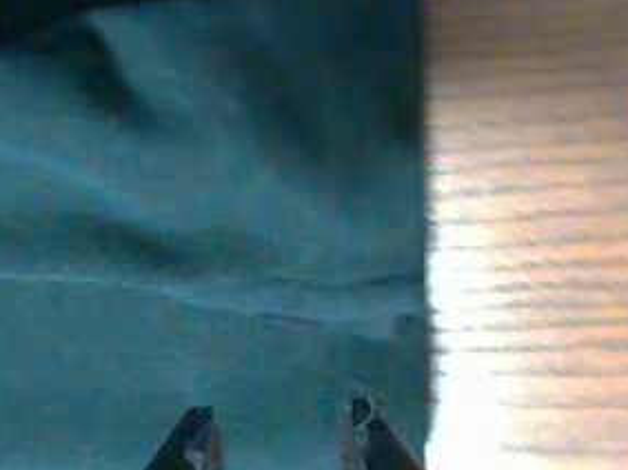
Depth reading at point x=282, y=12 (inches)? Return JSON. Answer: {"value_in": 5.7}
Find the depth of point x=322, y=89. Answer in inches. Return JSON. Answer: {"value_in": 5.9}
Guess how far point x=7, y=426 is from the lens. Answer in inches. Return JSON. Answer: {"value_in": 7.2}
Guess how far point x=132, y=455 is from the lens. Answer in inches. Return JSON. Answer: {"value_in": 7.1}
